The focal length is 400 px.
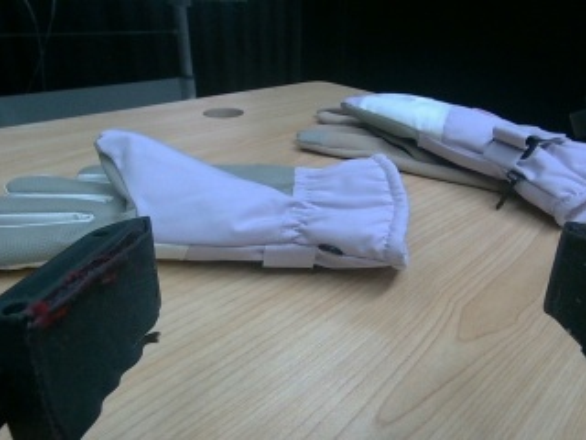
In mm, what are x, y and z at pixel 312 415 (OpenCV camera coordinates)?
(7, 71, 143)

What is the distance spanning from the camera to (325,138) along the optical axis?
0.375 meters

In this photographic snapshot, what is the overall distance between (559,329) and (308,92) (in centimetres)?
51.0

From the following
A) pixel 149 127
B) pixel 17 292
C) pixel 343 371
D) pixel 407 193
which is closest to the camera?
pixel 17 292

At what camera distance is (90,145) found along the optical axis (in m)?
0.386

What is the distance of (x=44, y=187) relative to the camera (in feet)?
0.854

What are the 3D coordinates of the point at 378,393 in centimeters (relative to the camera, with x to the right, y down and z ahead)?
(3.3, 6.7, 15.1)

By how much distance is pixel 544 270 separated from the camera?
0.219 meters

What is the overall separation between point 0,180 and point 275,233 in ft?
0.809

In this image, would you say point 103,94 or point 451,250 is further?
point 103,94

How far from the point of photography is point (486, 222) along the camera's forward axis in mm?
267

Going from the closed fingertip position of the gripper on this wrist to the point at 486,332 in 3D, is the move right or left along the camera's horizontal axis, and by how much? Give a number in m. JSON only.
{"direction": "right", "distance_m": 0.073}

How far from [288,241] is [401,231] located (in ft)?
0.185

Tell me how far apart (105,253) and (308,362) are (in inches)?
4.46

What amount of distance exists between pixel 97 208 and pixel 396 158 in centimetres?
23.5

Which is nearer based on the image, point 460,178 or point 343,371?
point 343,371

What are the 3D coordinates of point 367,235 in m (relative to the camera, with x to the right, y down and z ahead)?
(0.036, 0.007, 0.189)

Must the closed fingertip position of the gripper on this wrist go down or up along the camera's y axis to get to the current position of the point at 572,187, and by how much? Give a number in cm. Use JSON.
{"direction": "up", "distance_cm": 2.9}

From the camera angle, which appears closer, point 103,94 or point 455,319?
point 455,319

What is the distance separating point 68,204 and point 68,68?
3.117 feet

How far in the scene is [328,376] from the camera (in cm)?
15.8

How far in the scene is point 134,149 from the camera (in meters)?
0.235

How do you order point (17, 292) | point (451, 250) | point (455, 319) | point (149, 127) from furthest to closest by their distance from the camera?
point (149, 127), point (451, 250), point (455, 319), point (17, 292)

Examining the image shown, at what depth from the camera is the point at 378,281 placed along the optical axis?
0.211m

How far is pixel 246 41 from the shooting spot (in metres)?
1.138

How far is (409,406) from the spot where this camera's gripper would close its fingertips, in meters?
0.076

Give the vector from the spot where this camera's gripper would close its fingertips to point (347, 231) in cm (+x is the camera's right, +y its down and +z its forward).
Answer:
(1.0, -0.2, 7.9)
